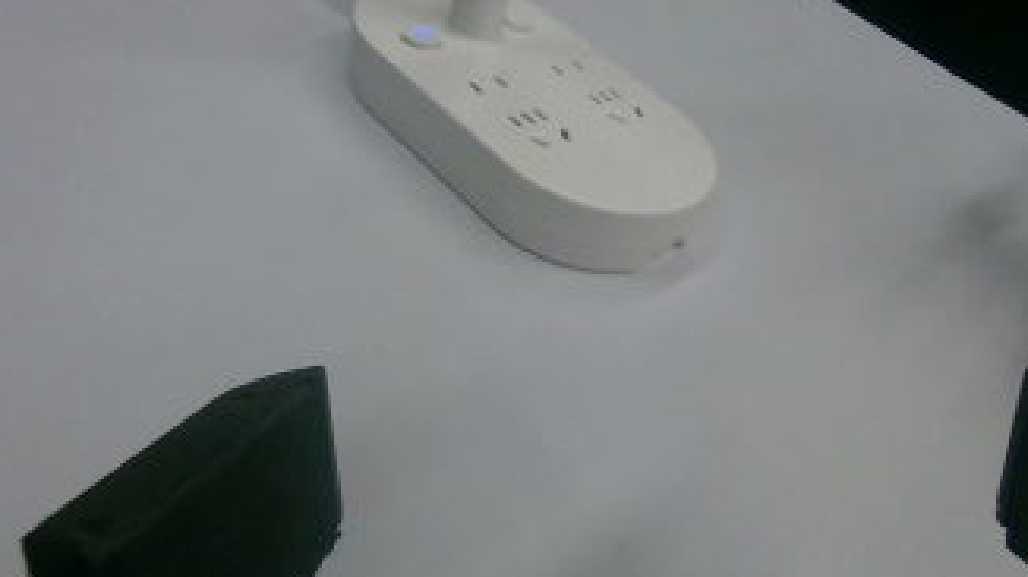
Q: Could you tell me how long the power strip at [562, 146] is in the real world, in centimeters?
A: 16.9 cm
